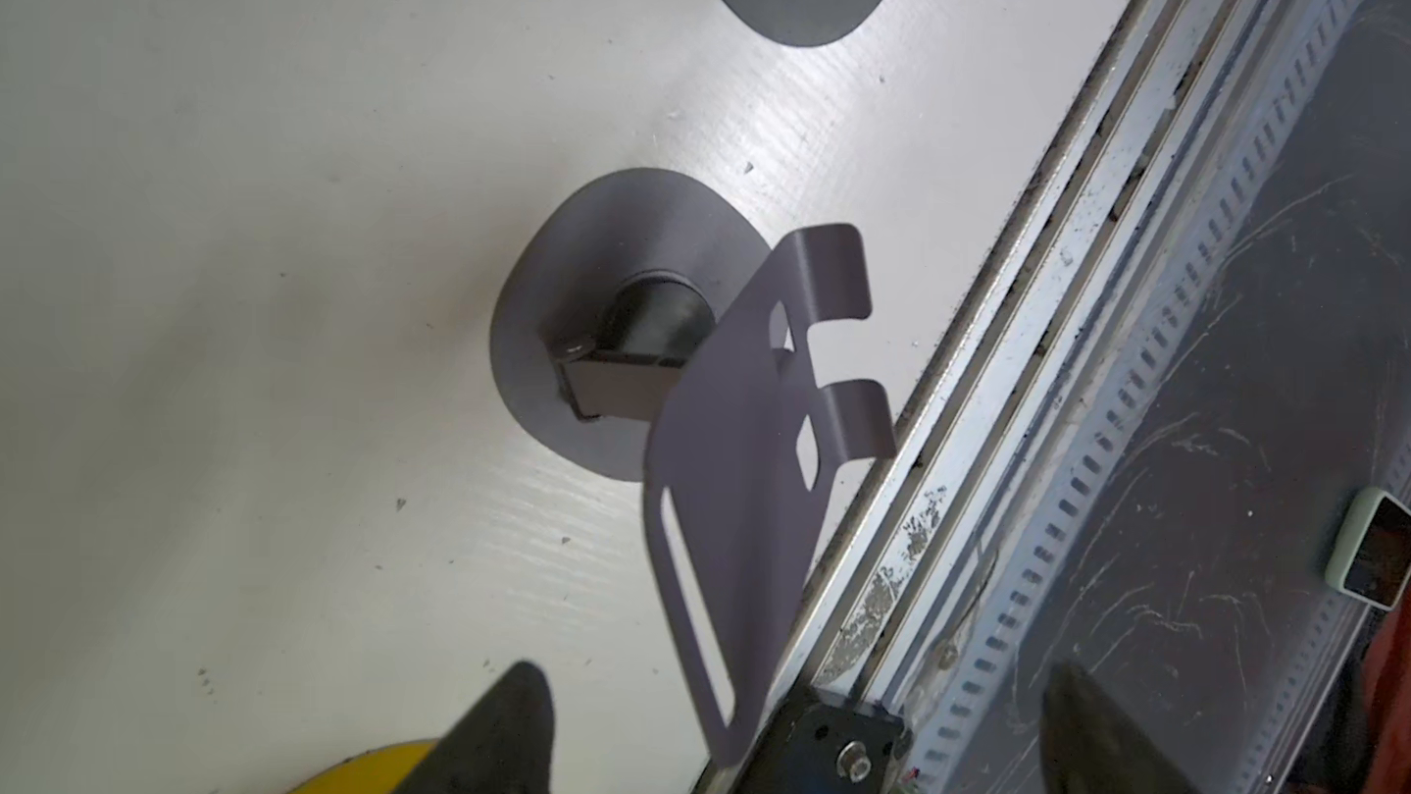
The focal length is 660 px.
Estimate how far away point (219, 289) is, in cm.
14.2
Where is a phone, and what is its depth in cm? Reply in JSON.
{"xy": [1382, 534], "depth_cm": 50.4}
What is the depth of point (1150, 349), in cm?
31.2
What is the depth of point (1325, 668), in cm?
56.1
